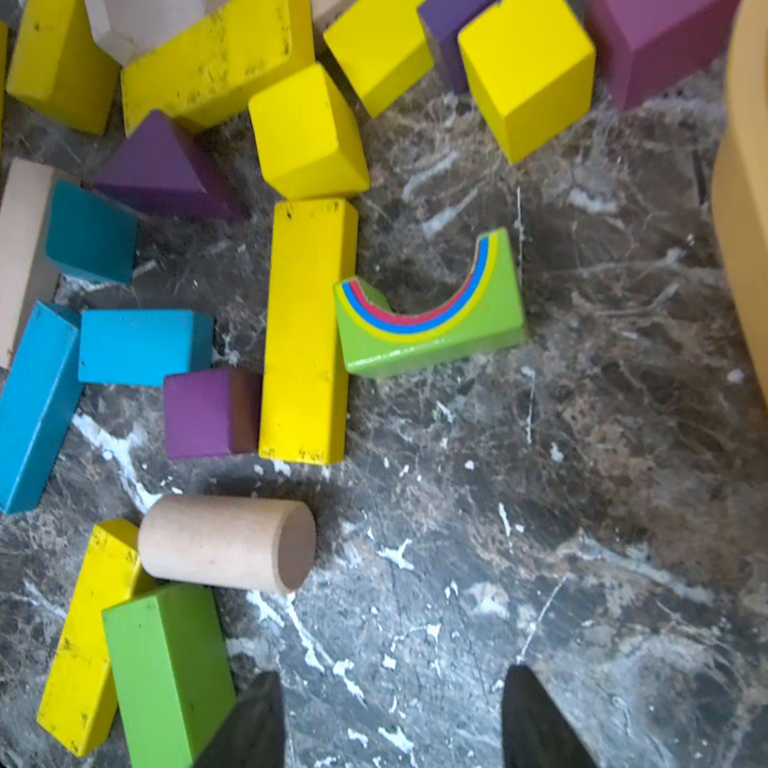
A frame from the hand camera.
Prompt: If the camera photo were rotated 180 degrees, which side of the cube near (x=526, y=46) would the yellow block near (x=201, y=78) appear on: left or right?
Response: right

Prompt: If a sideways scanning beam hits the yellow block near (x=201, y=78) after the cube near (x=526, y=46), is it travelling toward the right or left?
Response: left

